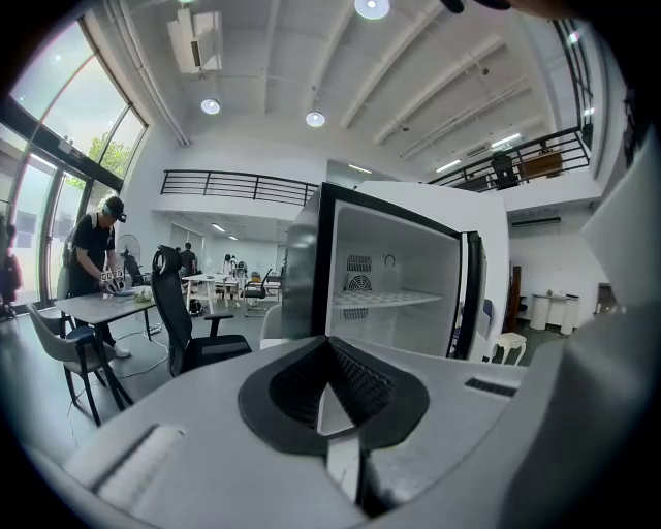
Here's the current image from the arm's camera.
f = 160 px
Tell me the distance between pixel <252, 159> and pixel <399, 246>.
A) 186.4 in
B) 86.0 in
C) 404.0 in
A
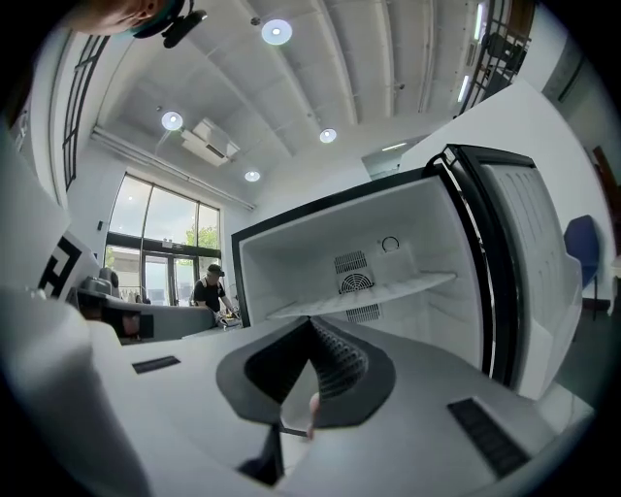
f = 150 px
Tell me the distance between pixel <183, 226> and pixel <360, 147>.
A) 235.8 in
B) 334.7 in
A
